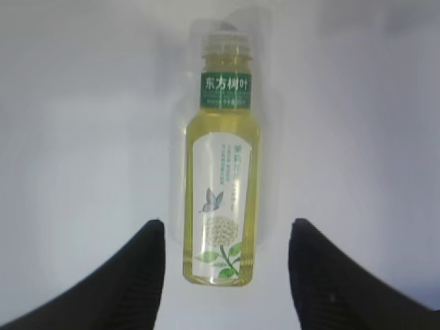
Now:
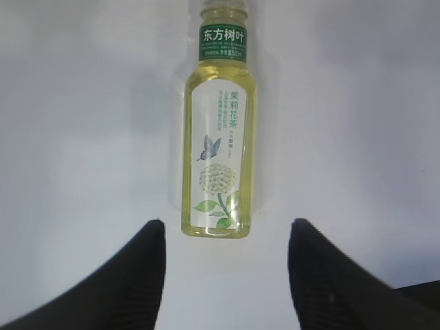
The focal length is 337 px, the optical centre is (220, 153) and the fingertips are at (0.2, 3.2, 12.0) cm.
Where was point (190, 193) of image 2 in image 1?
[191, 241]
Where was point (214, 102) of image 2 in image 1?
[216, 155]
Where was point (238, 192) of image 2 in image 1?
[240, 244]
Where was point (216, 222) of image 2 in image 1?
[219, 272]
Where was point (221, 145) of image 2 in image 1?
[223, 198]
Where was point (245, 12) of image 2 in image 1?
[250, 56]
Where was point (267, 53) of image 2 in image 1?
[271, 87]
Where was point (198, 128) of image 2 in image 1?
[200, 180]
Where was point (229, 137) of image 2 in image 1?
[232, 191]
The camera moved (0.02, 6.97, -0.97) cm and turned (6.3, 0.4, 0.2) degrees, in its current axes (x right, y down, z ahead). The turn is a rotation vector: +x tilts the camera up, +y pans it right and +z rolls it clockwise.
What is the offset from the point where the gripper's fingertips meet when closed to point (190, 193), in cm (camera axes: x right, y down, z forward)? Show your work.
In image 1: (191, 241)
Lens distortion: small
With the camera's turn undone = (191, 241) rotated by (-6.3, -0.4, -0.2) degrees = (188, 282)
Parallax in y = 282 - 193 = 89 px
Pixels from centre = 282 - 153 = 129 px
Depth = (focal length × move down - pixels from centre × move ahead) / parallax = (337 × 6.97 - 129 × (-0.97)) / 89 = (2348.89 - (-125.13)) / 89 = 2474.02 / 89 = 27.8 cm
Right of the camera = (x - centre x) × depth / focal length = (190 - 220) × 27.8 / 337 = -2.5 cm
Down from the camera = (y - centre y) × depth / focal length = (193 - 153) × 27.8 / 337 = 3.3 cm
From the fingertips = (right, down, depth) - fingertips = (-2.5, 3.3, 27.8) - (0.2, 3.2, 12.0) = (-2.7, 0.1, 15.8) cm
Between the fingers? no
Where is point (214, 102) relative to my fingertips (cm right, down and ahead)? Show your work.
In image 1: (216, 155)
Lens distortion: small
With the camera's turn undone = (216, 155) rotated by (-6.3, -0.4, -0.2) degrees = (214, 192)
Parallax in y = 192 - 102 = 90 px
Pixels from centre = 192 - 153 = 39 px
Depth = (focal length × move down - pixels from centre × move ahead) / parallax = (337 × 6.97 - 39 × (-0.97)) / 90 = (2348.89 - (-37.83)) / 90 = 2386.72 / 90 = 26.5 cm
Right of the camera = (x - centre x) × depth / focal length = (214 - 220) × 26.5 / 337 = -0.5 cm
Down from the camera = (y - centre y) × depth / focal length = (102 - 153) × 26.5 / 337 = -4.0 cm
From the fingertips = (right, down, depth) - fingertips = (-0.5, -4.0, 26.5) - (0.2, 3.2, 12.0) = (-0.7, -7.2, 14.5) cm
Between the fingers? no
